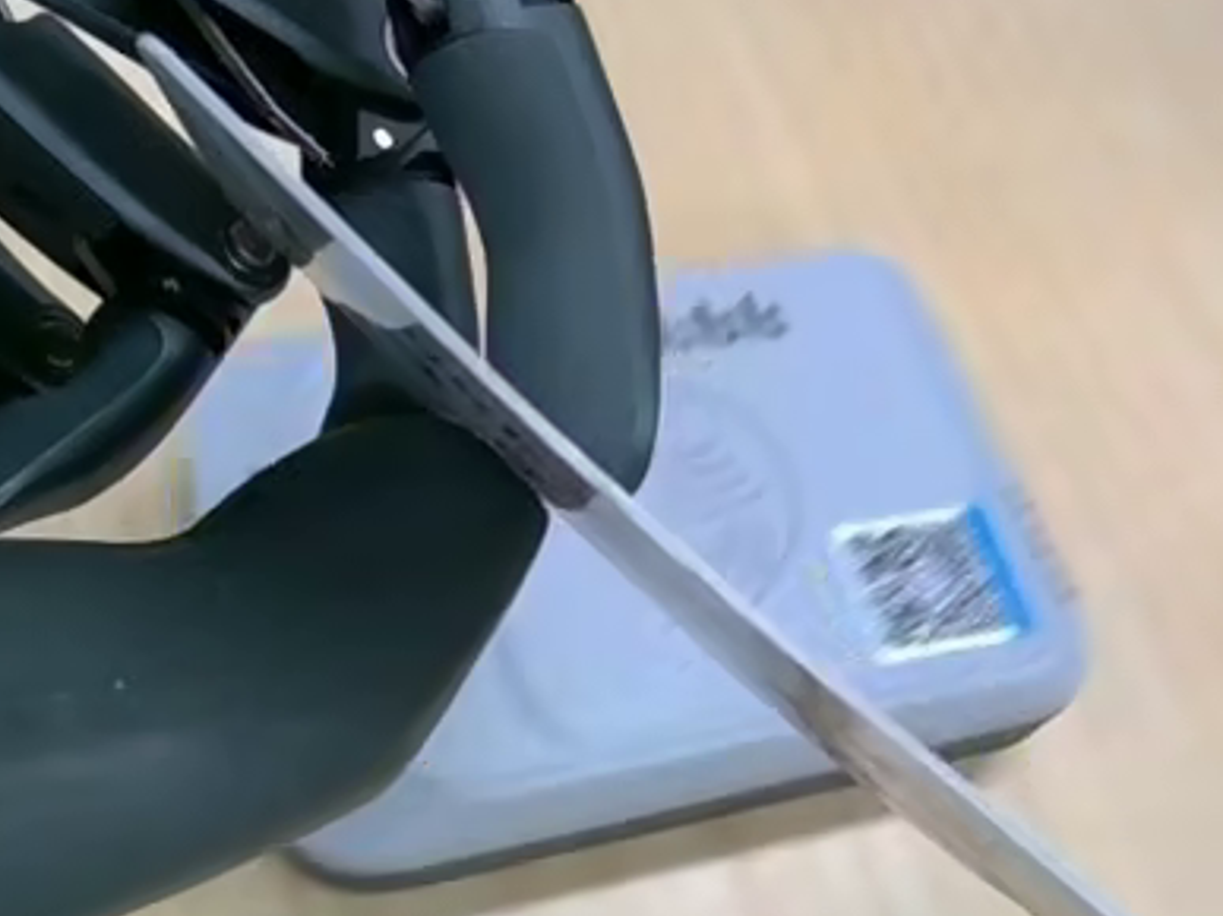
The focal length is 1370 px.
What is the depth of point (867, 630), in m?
0.181
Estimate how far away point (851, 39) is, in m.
0.278
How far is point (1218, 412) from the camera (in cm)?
23.6
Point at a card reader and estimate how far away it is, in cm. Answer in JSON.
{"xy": [835, 491], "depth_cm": 19.2}
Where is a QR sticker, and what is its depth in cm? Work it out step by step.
Pixel: (918, 557)
Edge pixels: (860, 595), (1004, 569)
Apparent size = sqrt((1004 - 860)^2 + (595 - 569)^2) = 146 px
Real size: about 2.1 cm
Depth = focal length * real size / apparent size = 1370 * 2.1 / 146 = 19.7 cm
